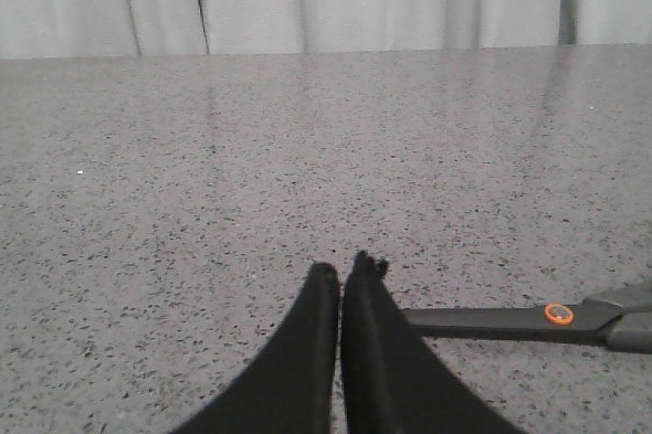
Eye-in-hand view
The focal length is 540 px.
Tell me if the scissors @ (647,317) is further right than the fingers.
yes
What advance is still needed to bring the fingertips level with the scissors @ (647,317) (cm)?
7.8 centimetres
